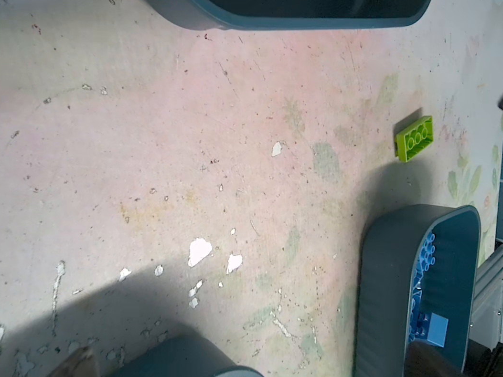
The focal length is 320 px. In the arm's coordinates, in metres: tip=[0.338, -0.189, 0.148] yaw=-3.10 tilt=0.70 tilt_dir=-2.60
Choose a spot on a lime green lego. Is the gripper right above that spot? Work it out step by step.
Lime green lego: pixel (415, 137)
Where the gripper would land: (116, 228)
Offset right in the image ≈ 0.332 m
Offset up in the image ≈ 0.042 m
Image right, in the arm's axes = (cos(yaw), sin(yaw)) = (cos(-3.10), sin(-3.10)) = (-0.999, -0.042)
Image up, in the arm's axes = (-sin(yaw), cos(yaw)) = (0.042, -0.999)
Move = offset right × image right + offset up × image up = 0.332 × (-0.999, -0.042) + 0.042 × (0.042, -0.999) = (-0.330, -0.056) m
Target = tip + move = (0.338, -0.189) + (-0.330, -0.056) = (0.008, -0.245) m
Length of the move = √((-0.330)² + (-0.056)²) = 0.335 m
Lined up (within 0.02 m)? 0.335 ≥ 0.02, so no
